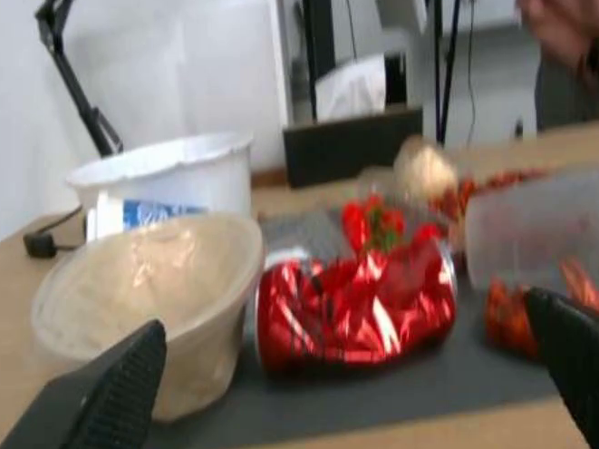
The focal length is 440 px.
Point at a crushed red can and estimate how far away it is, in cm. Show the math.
Location: (361, 311)
Endpoints: (255, 327), (456, 289)
Size in pixels = sqrt((456 - 255)**2 + (327 - 289)**2) = 205 px
Real size ~ 13.2 cm
Depth = focal length * real size / size in pixels = 440 * 13.2 / 205 = 28.3 cm
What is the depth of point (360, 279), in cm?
31.6
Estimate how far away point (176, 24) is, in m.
0.778
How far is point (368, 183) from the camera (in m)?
0.672
